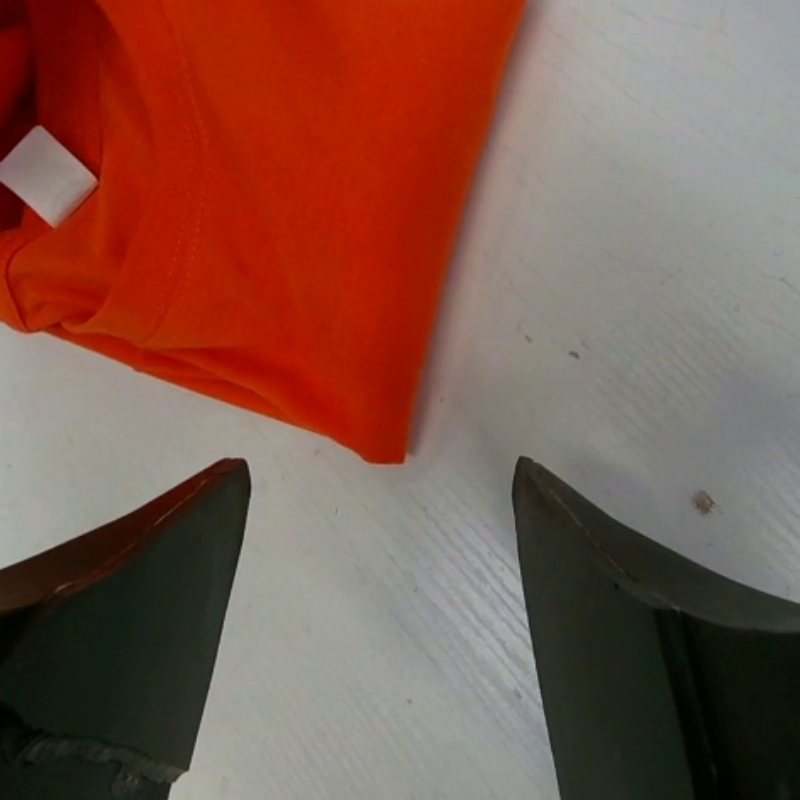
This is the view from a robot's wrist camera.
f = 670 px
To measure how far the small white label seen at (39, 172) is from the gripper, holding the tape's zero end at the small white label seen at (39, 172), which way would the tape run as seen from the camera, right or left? right
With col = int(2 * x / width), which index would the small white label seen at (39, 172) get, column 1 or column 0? column 0
